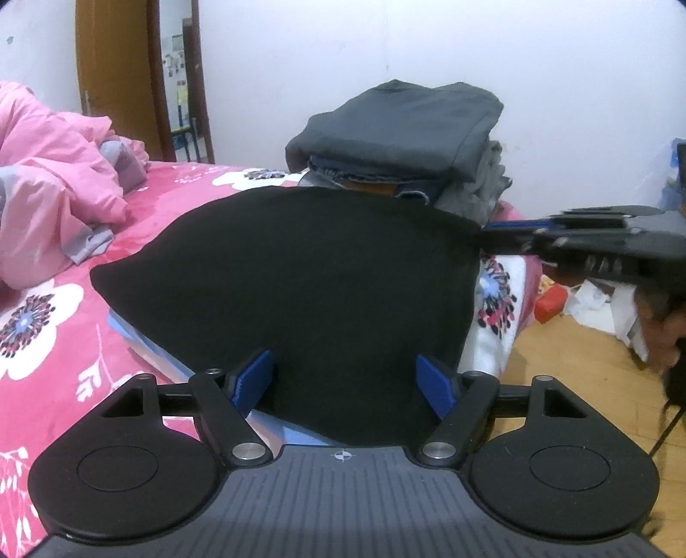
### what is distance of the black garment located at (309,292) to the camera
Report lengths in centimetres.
About 19.1 centimetres

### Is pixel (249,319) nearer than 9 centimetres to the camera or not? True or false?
False

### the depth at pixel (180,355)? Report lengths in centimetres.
About 16.1 centimetres

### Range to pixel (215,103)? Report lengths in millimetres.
About 1591 millimetres

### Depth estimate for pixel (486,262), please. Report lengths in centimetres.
About 35.9 centimetres

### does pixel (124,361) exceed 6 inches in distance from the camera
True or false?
True

